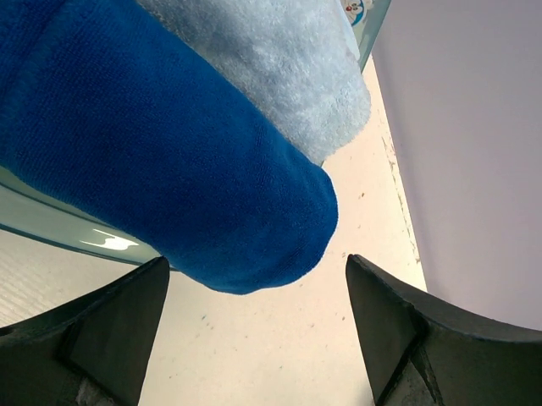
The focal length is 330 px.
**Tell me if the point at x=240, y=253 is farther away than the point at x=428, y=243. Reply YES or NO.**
NO.

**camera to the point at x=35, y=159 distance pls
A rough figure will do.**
9 cm.

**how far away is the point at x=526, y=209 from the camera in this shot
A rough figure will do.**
42 cm.

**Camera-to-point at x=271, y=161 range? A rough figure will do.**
14 cm.

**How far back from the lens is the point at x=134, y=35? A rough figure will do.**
10 cm.

